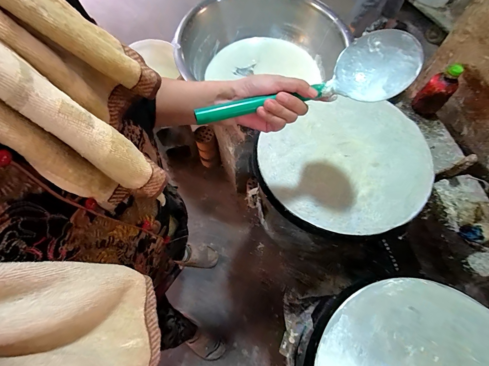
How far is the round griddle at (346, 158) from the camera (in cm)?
60.0
